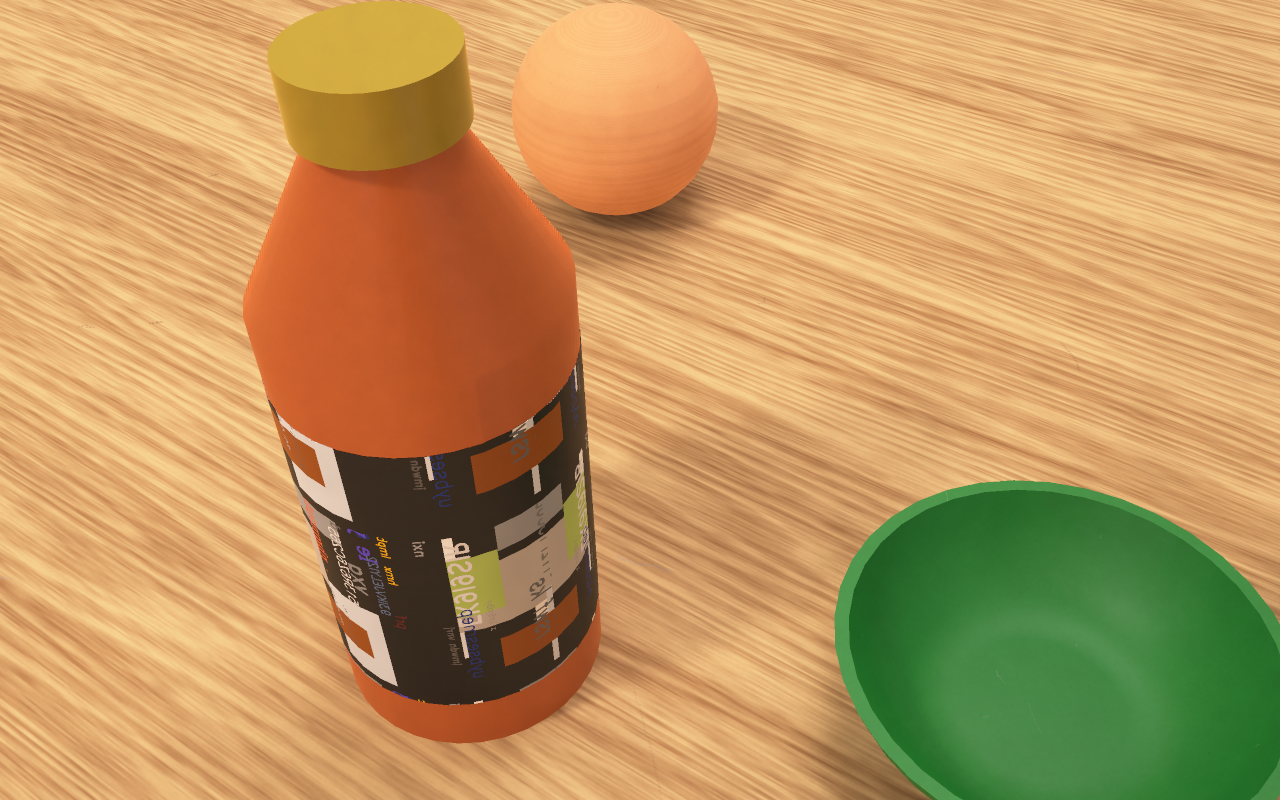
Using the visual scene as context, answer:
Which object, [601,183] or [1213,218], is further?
[1213,218]

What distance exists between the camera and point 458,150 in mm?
198

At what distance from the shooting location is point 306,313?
20.0cm

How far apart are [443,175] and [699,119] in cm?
20.0

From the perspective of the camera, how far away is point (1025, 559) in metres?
0.289

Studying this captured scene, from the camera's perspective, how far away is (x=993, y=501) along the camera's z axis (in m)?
0.287

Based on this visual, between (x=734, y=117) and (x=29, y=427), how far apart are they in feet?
0.858

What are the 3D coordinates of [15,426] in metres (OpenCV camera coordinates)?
(-0.175, 0.007, 0.348)

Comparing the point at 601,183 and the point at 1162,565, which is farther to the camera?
the point at 601,183

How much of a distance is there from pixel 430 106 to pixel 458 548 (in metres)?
0.083

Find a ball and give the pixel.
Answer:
[614, 109]

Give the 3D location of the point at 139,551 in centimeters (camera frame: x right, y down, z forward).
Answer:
(-12.7, 3.8, 31.3)

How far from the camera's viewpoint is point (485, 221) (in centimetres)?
20.1

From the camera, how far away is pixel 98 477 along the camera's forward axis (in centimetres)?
33.3

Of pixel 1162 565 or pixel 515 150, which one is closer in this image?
pixel 1162 565

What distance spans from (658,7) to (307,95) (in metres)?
0.373

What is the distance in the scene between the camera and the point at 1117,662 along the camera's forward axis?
0.278m

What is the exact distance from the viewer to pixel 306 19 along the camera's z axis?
197 millimetres
